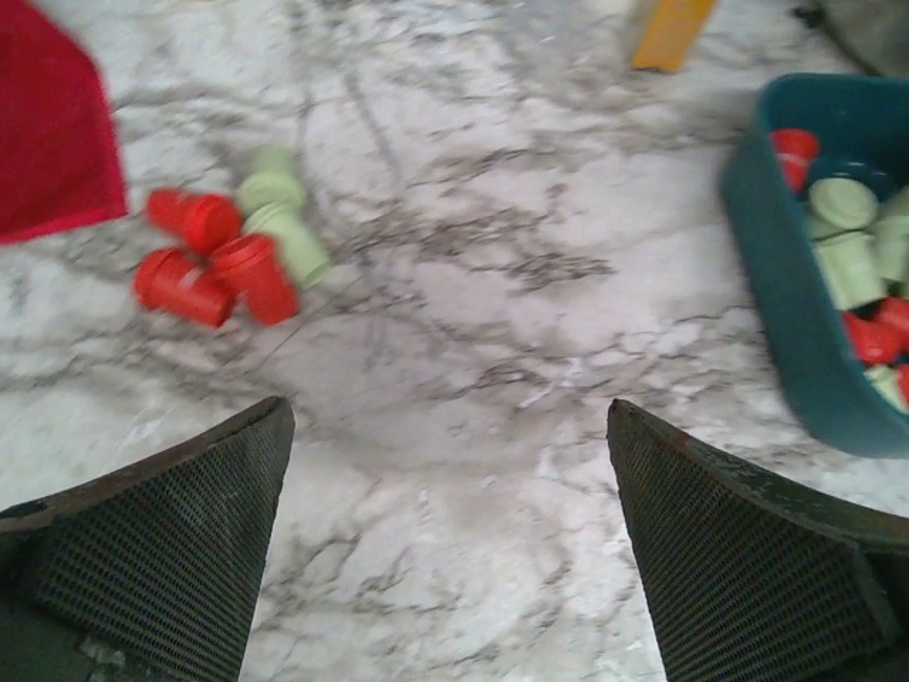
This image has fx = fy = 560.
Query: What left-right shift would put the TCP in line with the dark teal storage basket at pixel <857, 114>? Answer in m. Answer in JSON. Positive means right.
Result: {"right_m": 0.281}
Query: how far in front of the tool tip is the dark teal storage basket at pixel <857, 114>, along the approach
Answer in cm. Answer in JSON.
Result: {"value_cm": 27.7}
